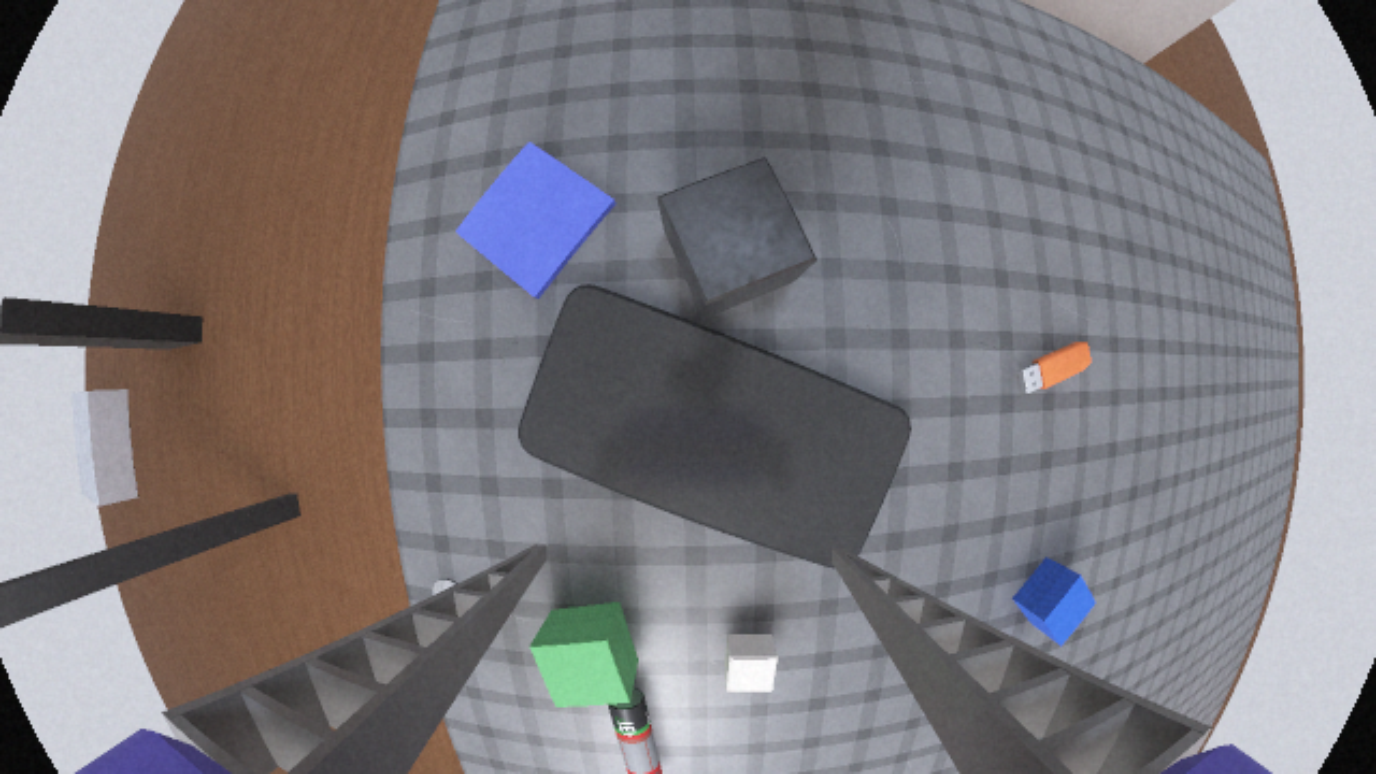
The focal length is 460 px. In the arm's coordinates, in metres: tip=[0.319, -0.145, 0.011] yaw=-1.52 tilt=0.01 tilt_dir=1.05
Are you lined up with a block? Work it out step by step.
Block: pixel (585, 656)
Going straight down, the gripper lands at: (690, 514)
Error right in the image ~ -0.041 m
Error up in the image ~ -0.055 m
Image right, in the arm's axes = (cos(yaw), sin(yaw)) = (cos(-1.52), sin(-1.52)) = (0.051, -0.999)
Image up, in the arm's axes = (-sin(yaw), cos(yaw)) = (0.999, 0.051)
Move = error right * image right + error up * image up = -0.041 * (0.051, -0.999) + (-0.055) * (0.999, 0.051) = (-0.057, 0.038) m
Goal = tip + move = (0.319, -0.145) + (-0.057, 0.038) = (0.262, -0.107) m
Distance to move = sqrt((-0.057)**2 + 0.038**2) = 0.069 m
Lined up (within 0.02 m)? 0.069 >= 0.02, so no
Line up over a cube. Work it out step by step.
Cube: pixel (734, 237)
Going straight down, the gripper lands at: (690, 514)
Error right in the image ~ 0.014 m
Error up in the image ~ 0.102 m
Image right, in the arm's axes = (cos(yaw), sin(yaw)) = (cos(-1.52), sin(-1.52)) = (0.051, -0.999)
Image up, in the arm's axes = (-sin(yaw), cos(yaw)) = (0.999, 0.051)
Move = error right * image right + error up * image up = 0.014 * (0.051, -0.999) + 0.102 * (0.999, 0.051) = (0.103, -0.009) m
Goal = tip + move = (0.319, -0.145) + (0.103, -0.009) = (0.422, -0.154) m
Distance to move = sqrt(0.103**2 + (-0.009)**2) = 0.103 m
Already lined up (within 0.02 m)? 0.103 >= 0.02, so no
